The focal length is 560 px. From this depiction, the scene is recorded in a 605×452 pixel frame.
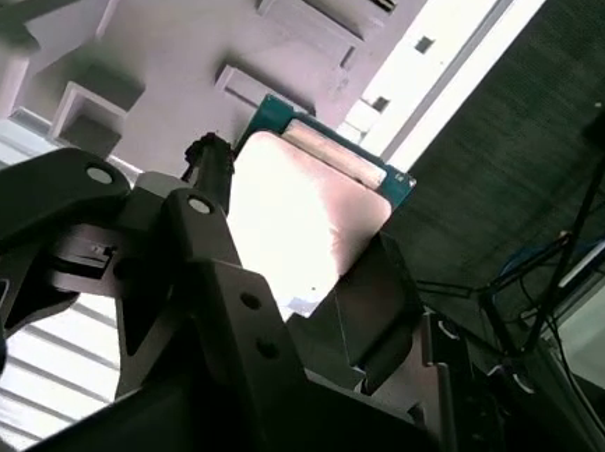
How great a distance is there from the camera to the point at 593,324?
4.295ft

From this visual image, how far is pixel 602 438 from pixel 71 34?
1.176 m

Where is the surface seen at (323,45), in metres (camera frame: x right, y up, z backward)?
(0.011, 0.095, -0.296)

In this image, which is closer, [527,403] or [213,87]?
[527,403]

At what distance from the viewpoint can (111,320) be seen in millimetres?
405

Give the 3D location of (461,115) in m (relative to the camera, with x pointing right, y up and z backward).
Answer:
(0.333, 0.233, -1.204)

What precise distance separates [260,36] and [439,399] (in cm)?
25.1

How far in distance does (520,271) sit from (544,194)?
0.192 metres

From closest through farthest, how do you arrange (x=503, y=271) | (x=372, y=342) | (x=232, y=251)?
(x=232, y=251), (x=372, y=342), (x=503, y=271)

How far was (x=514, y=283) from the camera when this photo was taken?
4.396 feet

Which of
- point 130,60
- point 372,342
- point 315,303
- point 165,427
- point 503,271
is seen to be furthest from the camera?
point 503,271

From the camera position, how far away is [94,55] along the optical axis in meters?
0.303

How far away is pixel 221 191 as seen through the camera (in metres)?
0.125

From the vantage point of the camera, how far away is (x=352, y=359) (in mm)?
142

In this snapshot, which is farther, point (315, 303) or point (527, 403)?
point (315, 303)

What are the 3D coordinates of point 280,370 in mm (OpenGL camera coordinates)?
(-3, -20, -77)

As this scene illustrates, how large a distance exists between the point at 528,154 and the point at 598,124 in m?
0.145

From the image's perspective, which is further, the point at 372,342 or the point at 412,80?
the point at 412,80

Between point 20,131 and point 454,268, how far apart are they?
121.1cm

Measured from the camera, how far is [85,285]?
0.103 meters

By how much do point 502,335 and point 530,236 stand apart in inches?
12.68

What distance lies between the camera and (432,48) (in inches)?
12.47

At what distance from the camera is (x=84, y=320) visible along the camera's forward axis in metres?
0.403
